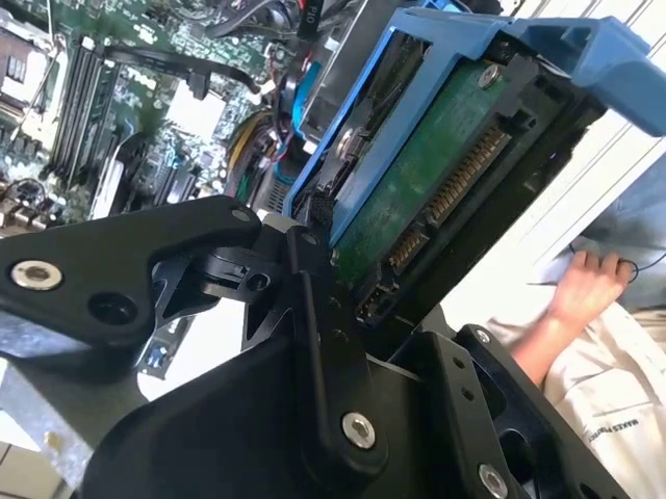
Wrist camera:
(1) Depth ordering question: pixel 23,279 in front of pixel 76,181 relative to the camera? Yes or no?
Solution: Yes.
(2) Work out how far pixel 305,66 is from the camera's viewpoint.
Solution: 31.5 cm.
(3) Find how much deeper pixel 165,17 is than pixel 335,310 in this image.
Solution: 26.7 cm.
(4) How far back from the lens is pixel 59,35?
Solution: 36.0 cm.
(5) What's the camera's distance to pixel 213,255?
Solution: 9.8 cm.
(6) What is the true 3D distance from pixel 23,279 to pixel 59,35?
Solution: 40.6 cm.
